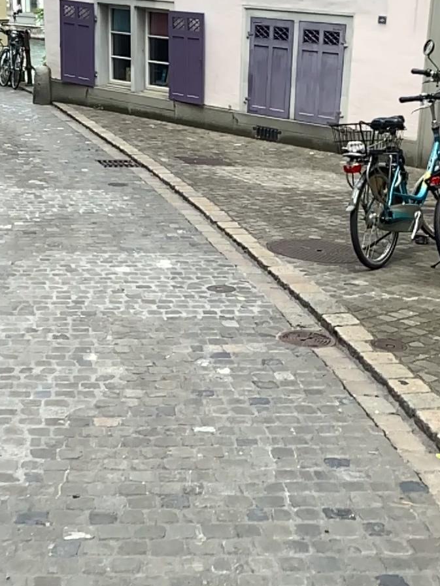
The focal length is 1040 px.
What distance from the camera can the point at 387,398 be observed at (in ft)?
14.8

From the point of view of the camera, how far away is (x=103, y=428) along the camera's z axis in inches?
158

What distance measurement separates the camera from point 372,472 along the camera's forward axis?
12.4 ft

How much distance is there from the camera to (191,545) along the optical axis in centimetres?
315

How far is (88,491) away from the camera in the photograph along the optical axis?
3.48 meters

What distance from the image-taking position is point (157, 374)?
15.3ft

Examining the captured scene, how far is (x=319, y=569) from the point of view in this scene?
305 centimetres
